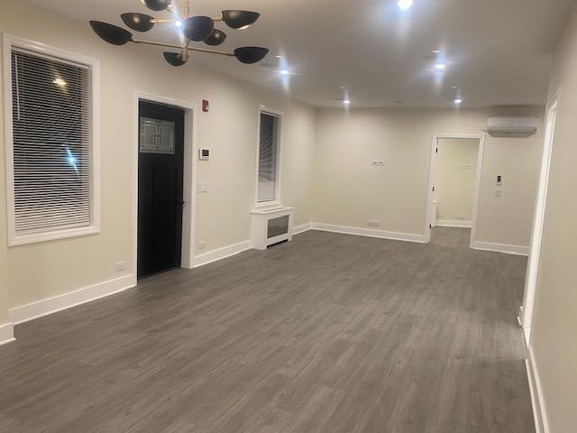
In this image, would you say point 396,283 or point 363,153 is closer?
point 396,283

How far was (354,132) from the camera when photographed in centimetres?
898

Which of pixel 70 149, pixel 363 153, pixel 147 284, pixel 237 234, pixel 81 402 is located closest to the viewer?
pixel 81 402

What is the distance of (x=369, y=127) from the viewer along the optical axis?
8.85 meters

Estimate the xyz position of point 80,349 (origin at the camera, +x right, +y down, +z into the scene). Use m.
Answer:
(-1.57, 1.01, 3.21)

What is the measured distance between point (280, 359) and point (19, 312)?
7.50 feet

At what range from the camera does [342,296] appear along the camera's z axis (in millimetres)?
4824

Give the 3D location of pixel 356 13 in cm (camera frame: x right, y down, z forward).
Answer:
(54, -161, 335)

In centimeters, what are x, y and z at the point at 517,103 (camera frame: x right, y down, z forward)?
(394, -194, 728)

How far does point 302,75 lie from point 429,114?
141 inches

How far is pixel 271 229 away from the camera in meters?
7.36

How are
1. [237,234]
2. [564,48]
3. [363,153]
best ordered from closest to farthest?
1. [564,48]
2. [237,234]
3. [363,153]

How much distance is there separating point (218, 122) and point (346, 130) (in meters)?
3.81

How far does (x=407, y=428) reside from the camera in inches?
95.2

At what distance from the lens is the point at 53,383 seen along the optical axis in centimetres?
274

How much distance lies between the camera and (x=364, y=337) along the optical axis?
3.70 meters

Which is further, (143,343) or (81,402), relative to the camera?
(143,343)

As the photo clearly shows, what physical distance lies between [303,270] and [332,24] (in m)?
3.30

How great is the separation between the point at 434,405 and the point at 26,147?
374 centimetres

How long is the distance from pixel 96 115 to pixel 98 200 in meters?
0.84

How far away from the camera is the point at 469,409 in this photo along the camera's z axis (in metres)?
2.64

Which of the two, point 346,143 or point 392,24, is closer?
point 392,24

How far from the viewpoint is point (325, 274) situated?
573 cm
